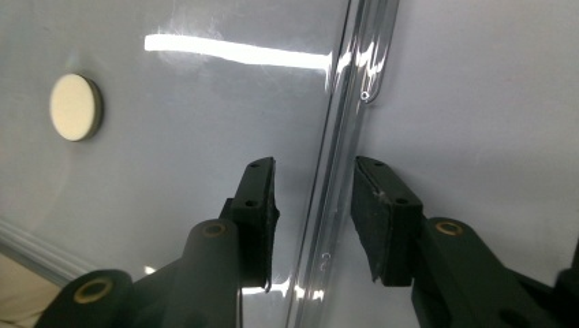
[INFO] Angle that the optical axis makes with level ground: 67 deg
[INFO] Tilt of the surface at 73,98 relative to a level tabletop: 3 deg
